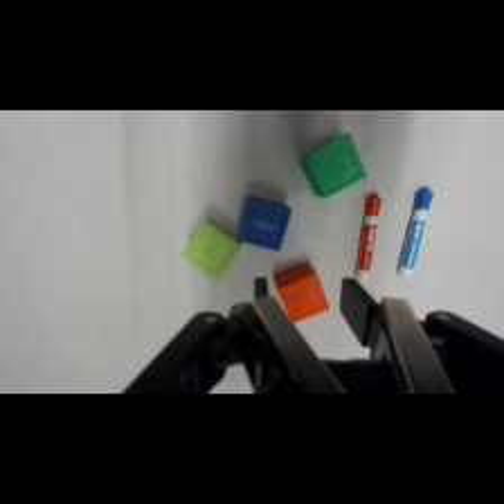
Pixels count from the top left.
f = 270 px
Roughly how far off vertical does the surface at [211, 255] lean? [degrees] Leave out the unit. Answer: 89
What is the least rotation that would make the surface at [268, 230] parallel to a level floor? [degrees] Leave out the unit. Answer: 2
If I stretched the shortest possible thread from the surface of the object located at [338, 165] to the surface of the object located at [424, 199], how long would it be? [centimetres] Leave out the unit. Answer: 10.0
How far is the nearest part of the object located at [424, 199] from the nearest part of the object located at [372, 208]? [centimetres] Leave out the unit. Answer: 4.5
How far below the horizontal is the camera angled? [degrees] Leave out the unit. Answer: 76
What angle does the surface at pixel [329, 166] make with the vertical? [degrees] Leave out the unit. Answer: 87
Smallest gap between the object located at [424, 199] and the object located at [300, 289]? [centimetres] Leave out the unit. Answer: 12.2
